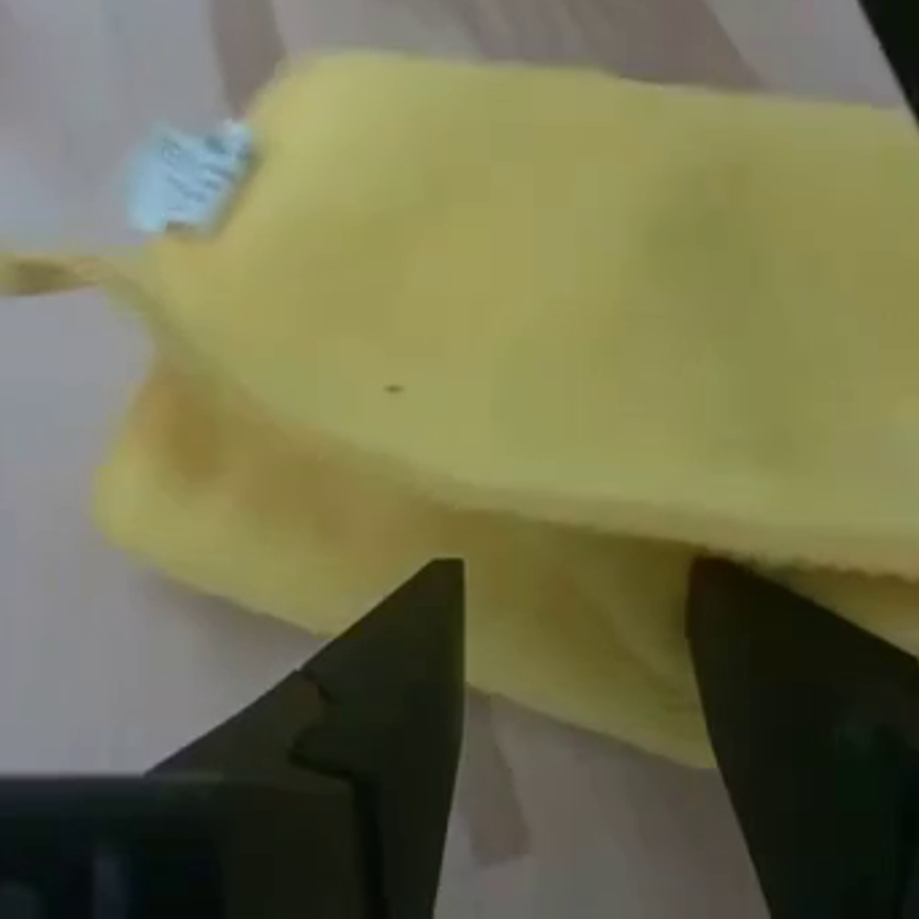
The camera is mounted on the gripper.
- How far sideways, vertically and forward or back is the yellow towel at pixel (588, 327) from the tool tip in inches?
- 0.2 in to the right, 0.9 in up, 1.7 in forward
